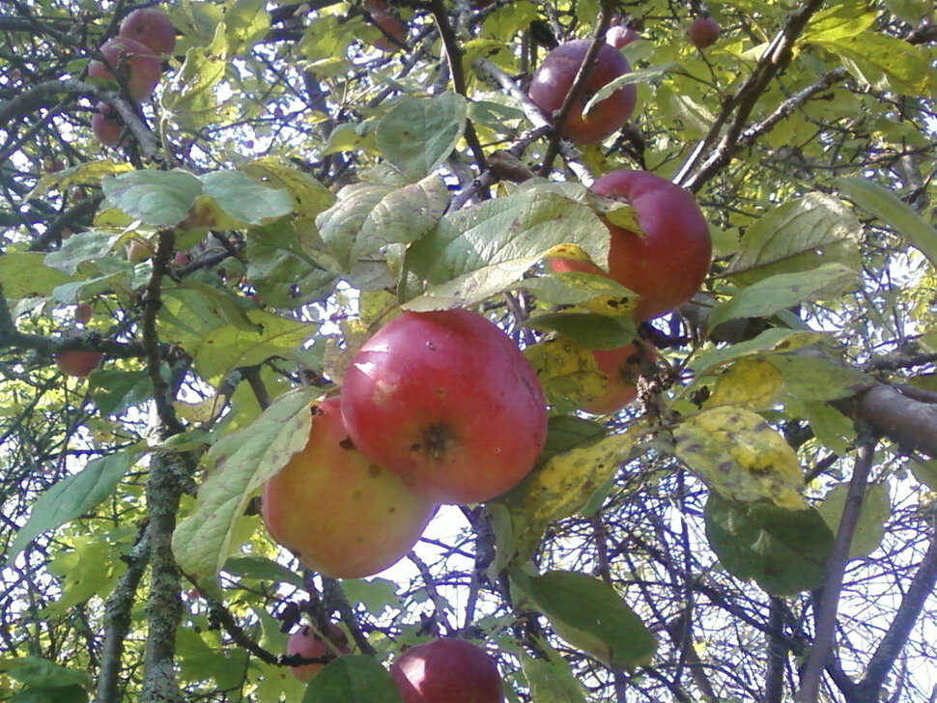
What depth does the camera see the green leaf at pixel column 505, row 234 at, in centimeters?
43.4
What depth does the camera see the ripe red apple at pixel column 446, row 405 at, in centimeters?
45.0
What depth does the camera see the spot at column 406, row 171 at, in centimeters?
49.8
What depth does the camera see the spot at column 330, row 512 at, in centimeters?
49.6
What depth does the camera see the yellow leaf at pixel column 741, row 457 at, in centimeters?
42.5
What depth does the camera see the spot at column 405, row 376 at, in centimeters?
44.7
